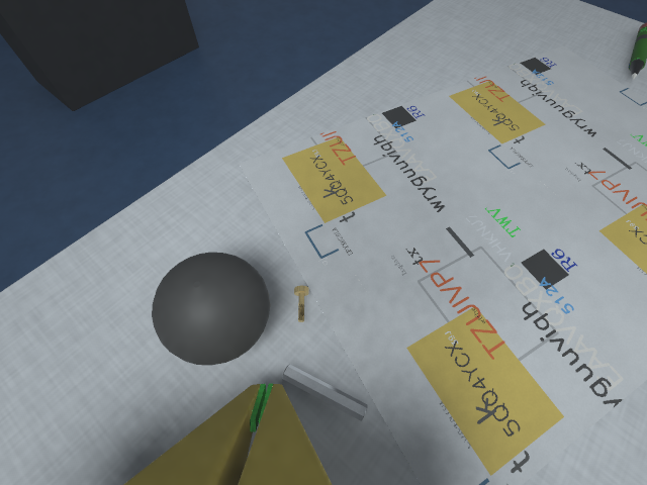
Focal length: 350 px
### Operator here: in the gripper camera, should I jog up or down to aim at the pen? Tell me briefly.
In image space, the end effector points at the pen after moving up.

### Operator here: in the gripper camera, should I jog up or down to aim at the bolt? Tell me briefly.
In image space, the end effector points at the bolt after moving up.

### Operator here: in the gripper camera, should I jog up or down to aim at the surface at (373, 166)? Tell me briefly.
In image space, the end effector points at the surface at (373, 166) after moving up.

